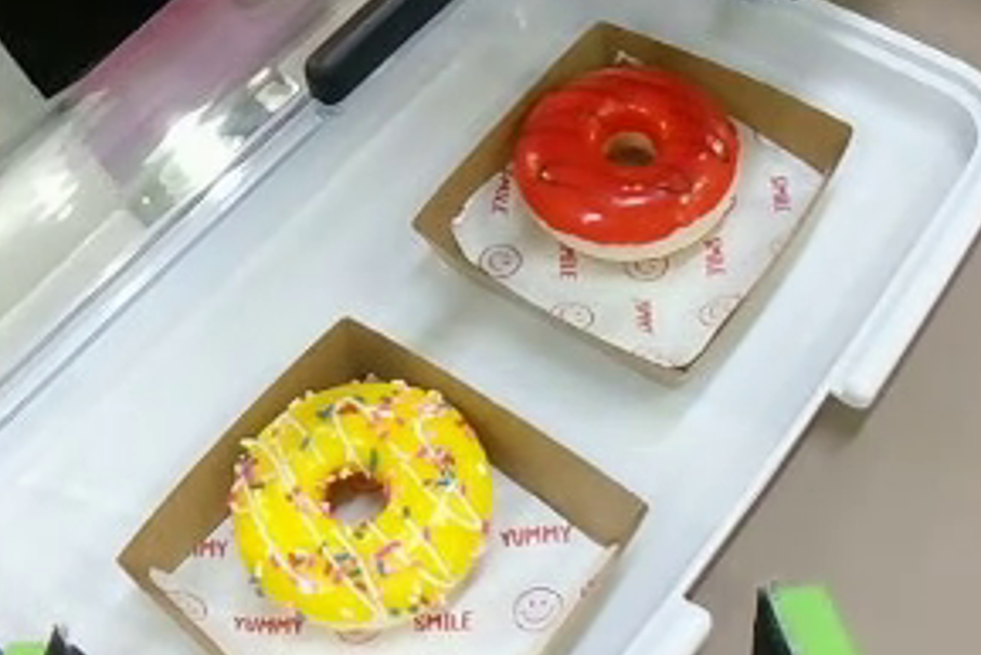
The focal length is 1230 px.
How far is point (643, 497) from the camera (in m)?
0.437
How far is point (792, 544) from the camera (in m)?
0.422
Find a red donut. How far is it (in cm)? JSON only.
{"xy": [629, 161], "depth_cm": 50.2}
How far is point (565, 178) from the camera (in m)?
0.489
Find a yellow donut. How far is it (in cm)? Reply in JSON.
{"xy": [395, 442], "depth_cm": 43.3}
